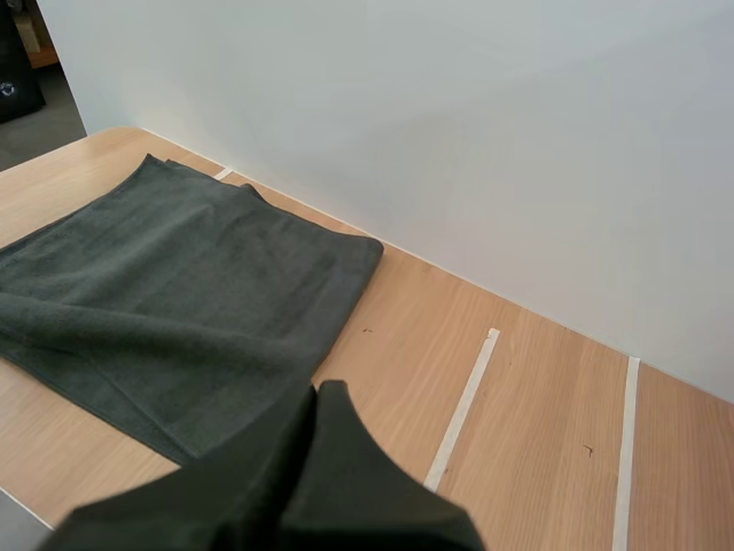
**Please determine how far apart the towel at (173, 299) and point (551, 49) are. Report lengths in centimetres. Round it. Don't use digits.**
forty-four centimetres

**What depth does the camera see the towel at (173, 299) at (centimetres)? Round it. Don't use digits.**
forty-eight centimetres

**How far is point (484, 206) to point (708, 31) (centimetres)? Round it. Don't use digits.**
twenty-four centimetres

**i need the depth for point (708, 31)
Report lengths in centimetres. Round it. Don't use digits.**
thirty-three centimetres

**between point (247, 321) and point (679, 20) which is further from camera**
point (247, 321)

